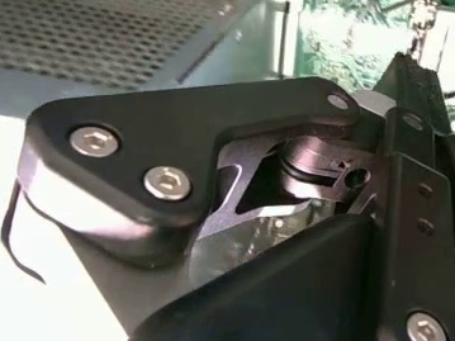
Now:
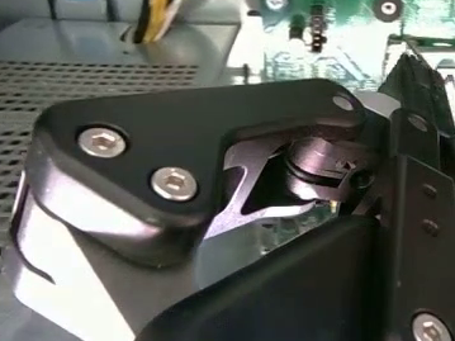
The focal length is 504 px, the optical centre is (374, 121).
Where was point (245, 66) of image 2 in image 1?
[287, 3]
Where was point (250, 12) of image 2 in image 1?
out of view
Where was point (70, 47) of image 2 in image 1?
out of view
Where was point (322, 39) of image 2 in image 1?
out of view
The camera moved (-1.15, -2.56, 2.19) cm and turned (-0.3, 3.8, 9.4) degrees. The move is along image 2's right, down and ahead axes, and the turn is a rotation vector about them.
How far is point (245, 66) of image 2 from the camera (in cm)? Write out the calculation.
Match in image 1: (287, 3)
Lens distortion: small
Without the rotation = (287, 3) rotated by (0.3, -3.8, -9.4) degrees = (233, 17)
Shift in y = 17 - 66 = -49 px
Pixels from centre = 17 - 121 = -104 px
Depth = (focal length · move down - pixels from centre · move ahead) / shift = (504 · (-2.56) - (-104) · 2.19) / (-49) = (-1290.24 - (-227.76)) / (-49) = -1062.48 / (-49) = 21.7 cm
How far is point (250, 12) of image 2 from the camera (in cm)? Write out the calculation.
Match in image 1: out of view, so can't triangulate
Depth ≈ 20.3 cm
